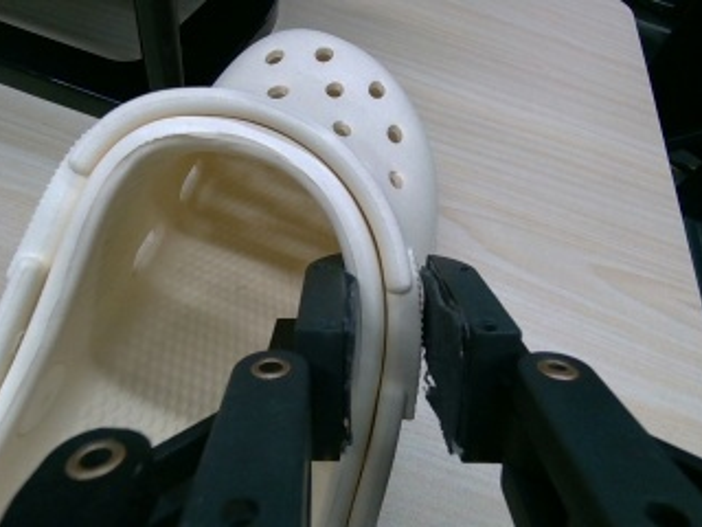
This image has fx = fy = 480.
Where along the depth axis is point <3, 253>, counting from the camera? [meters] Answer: 0.178 m
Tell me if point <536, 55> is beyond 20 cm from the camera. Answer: yes
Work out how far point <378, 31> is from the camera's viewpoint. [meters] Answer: 0.320 m
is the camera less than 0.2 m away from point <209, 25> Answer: no
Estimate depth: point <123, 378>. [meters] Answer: 0.149 m
